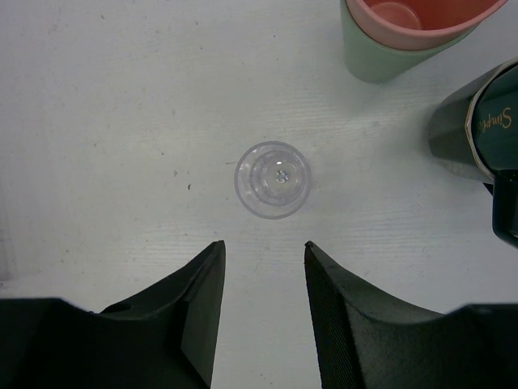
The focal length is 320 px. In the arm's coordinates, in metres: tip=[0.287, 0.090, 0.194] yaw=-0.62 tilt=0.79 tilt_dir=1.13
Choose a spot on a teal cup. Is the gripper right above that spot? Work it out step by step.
Teal cup: pixel (373, 62)
Spot straight below the gripper: (295, 199)
Gap right in the image ≈ 0.062 m
Gap up in the image ≈ 0.107 m
Image right, in the arm's axes = (cos(yaw), sin(yaw)) = (cos(-0.62), sin(-0.62)) = (0.814, -0.581)
Image up, in the arm's axes = (-sin(yaw), cos(yaw)) = (0.581, 0.814)
Move = gap right · image right + gap up · image up = 0.062 · (0.814, -0.581) + 0.107 · (0.581, 0.814) = (0.113, 0.051) m
Target = tip + move = (0.287, 0.090) + (0.113, 0.051) = (0.400, 0.141) m
Length of the move = √(0.113² + 0.051²) = 0.124 m
Lined up (within 0.02 m)? 0.124 ≥ 0.02, so no
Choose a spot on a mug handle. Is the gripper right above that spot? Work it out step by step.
Mug handle: pixel (506, 182)
Spot straight below the gripper: (295, 199)
Gap right in the image ≈ 0.136 m
Gap up in the image ≈ 0.023 m
Image right, in the arm's axes = (cos(yaw), sin(yaw)) = (cos(-0.62), sin(-0.62)) = (0.814, -0.581)
Image up, in the arm's axes = (-sin(yaw), cos(yaw)) = (0.581, 0.814)
Move = gap right · image right + gap up · image up = 0.136 · (0.814, -0.581) + 0.023 · (0.581, 0.814) = (0.124, -0.060) m
Target = tip + move = (0.287, 0.090) + (0.124, -0.060) = (0.411, 0.030) m
Length of the move = √(0.124² + (-0.060)²) = 0.138 m
Lined up (within 0.02 m)? 0.138 ≥ 0.02, so no
